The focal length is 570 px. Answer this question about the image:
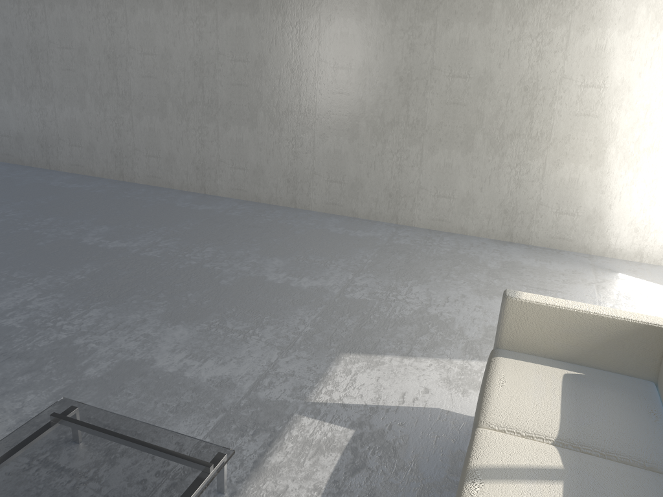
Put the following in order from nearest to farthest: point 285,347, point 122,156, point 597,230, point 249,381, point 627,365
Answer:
point 627,365, point 249,381, point 285,347, point 597,230, point 122,156

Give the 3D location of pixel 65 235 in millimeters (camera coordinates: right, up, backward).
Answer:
(-2042, 102, -4412)

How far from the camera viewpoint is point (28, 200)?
5226mm

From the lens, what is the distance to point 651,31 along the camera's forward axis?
161 inches

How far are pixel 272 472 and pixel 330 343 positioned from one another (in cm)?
101

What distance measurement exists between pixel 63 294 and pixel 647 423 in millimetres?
3072

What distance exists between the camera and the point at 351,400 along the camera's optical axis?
2.56 m

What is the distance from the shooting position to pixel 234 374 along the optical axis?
2.71 metres

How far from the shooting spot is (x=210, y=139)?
18.4 feet

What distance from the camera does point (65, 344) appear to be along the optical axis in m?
2.88

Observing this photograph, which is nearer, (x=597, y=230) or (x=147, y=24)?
(x=597, y=230)

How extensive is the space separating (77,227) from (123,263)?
36.7 inches

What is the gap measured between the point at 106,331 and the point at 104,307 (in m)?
0.31

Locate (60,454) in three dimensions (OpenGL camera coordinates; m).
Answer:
(-0.88, -0.67, -1.86)

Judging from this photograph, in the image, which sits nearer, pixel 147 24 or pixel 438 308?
pixel 438 308

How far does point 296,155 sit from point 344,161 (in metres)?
0.47

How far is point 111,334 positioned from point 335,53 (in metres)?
3.11

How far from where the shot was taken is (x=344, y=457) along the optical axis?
2.21 m

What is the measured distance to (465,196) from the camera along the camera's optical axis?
490 centimetres

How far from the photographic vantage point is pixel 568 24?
4264 millimetres

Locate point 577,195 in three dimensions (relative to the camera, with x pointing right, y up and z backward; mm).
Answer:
(1966, 422, -4595)

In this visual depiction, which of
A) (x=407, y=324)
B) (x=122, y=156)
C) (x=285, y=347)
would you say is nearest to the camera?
(x=285, y=347)

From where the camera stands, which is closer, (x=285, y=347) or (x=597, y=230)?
(x=285, y=347)
